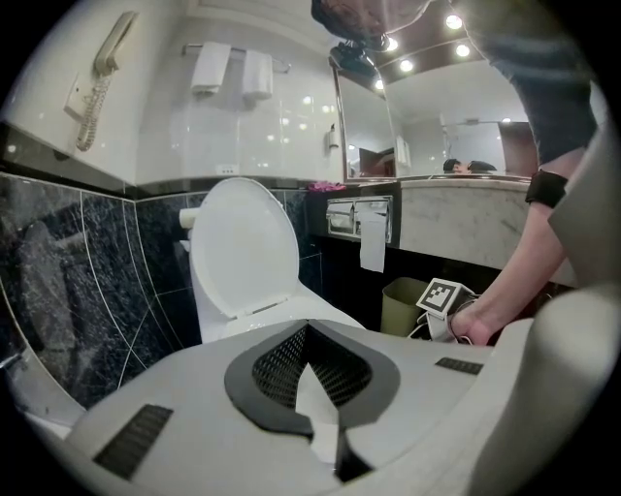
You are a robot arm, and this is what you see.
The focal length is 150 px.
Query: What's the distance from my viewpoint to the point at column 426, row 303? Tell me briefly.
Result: Roughly 21 cm.
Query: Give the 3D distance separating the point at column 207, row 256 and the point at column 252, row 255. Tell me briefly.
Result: About 14 cm.
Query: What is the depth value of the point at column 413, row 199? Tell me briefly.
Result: Estimated at 38 cm.
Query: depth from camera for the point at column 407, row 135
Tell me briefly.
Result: Maybe 79 cm.
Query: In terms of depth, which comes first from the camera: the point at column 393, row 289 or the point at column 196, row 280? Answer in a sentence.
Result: That's the point at column 196, row 280.
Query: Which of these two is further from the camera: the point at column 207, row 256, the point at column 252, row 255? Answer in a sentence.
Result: The farther one is the point at column 252, row 255.
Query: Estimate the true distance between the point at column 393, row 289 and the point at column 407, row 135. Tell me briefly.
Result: 108 cm or so.
